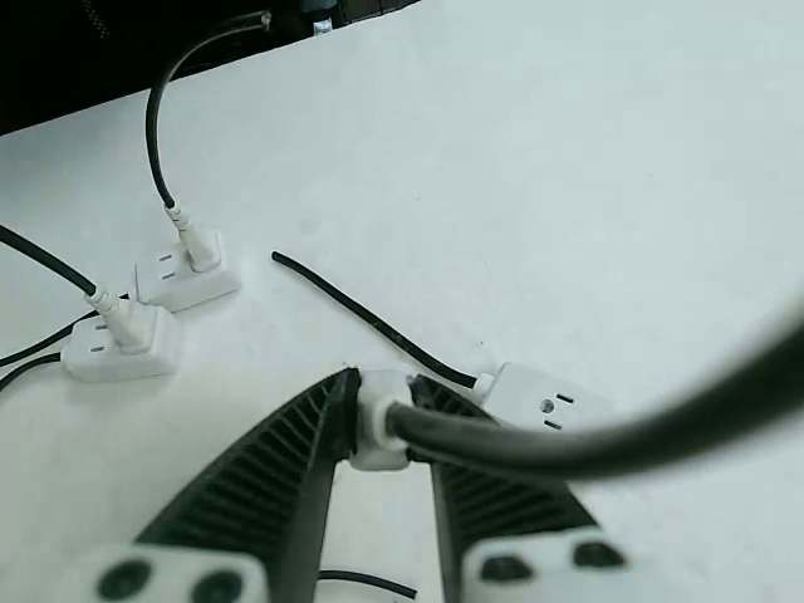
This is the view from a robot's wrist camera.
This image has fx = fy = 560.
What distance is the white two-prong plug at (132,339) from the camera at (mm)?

The depth is 255 millimeters.

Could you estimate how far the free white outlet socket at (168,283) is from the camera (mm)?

It's roughly 277 millimeters from the lens.

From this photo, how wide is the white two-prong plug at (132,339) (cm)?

Somewhere near 5.2 centimeters.

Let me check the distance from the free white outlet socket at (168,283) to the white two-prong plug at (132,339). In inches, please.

They're about 1.4 inches apart.

